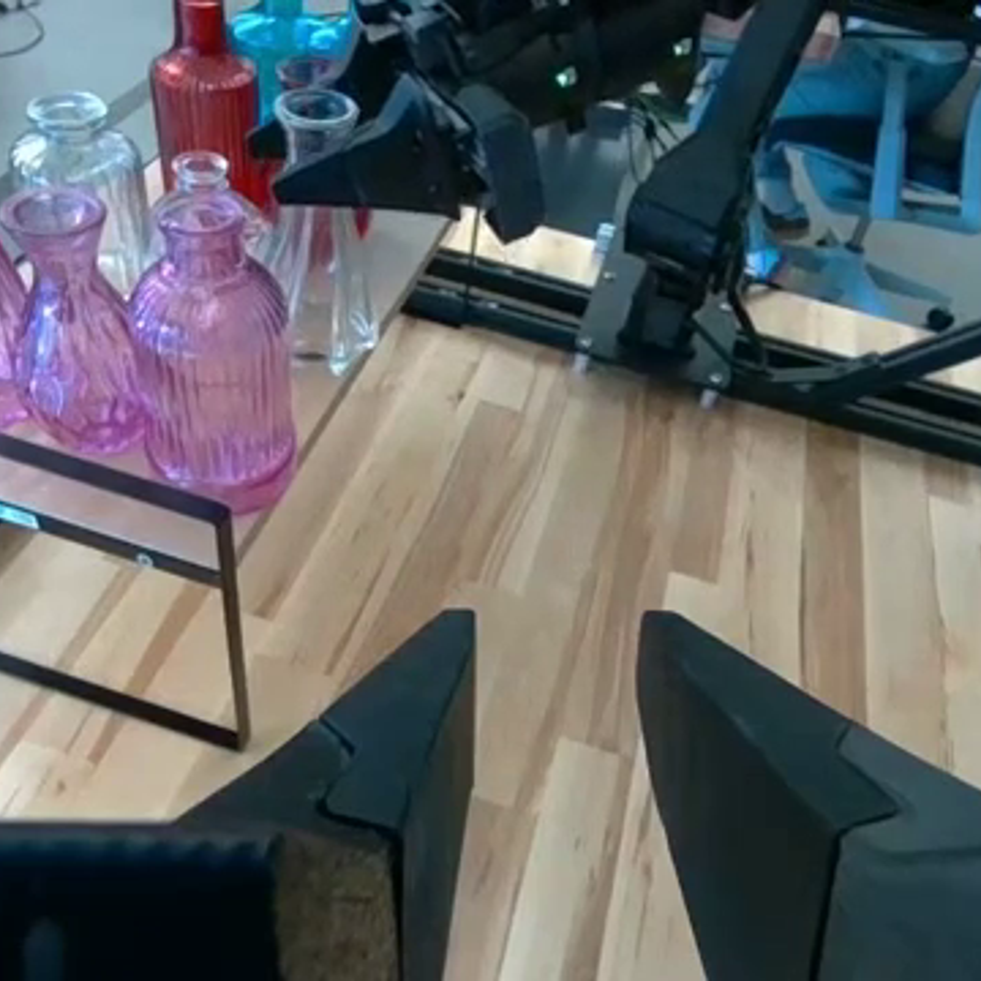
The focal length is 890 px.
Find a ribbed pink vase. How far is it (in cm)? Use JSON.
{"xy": [205, 301], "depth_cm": 32.6}
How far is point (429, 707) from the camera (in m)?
0.08
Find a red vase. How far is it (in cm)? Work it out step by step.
Location: (200, 77)
Edge pixels: (156, 110), (254, 100)
Size in pixels = √((254 − 156)² + (110 − 100)²) = 99 px
True size ≈ 5.3 cm
Depth = focal length × true size ÷ size in pixels = 890 × 5.3 ÷ 99 = 47.6 cm
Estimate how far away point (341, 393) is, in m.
0.45
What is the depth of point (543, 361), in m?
0.73
